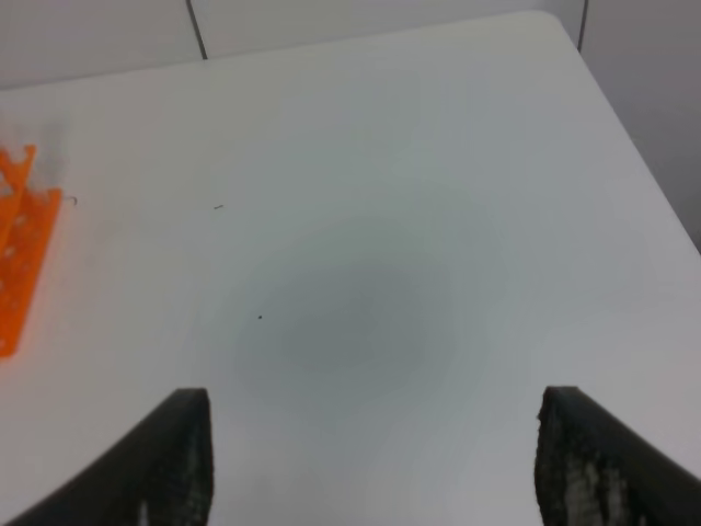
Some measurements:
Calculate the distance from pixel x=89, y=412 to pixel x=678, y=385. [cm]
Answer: Roughly 37.6 centimetres
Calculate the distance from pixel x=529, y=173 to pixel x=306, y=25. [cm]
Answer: Roughly 27.7 centimetres
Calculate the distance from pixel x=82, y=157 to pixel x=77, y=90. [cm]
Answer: Roughly 11.0 centimetres
